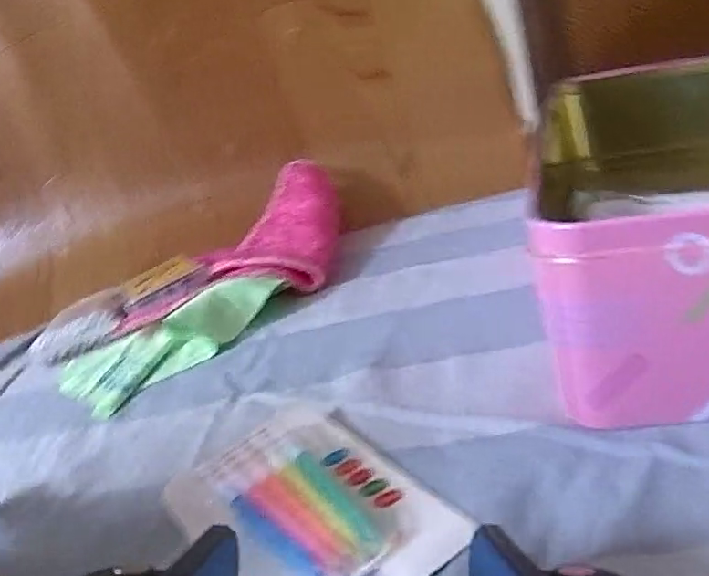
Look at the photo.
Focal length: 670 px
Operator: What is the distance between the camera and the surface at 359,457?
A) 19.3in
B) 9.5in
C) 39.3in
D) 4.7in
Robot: B
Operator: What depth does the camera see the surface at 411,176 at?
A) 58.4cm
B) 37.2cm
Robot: A
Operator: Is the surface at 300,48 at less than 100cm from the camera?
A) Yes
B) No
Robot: A
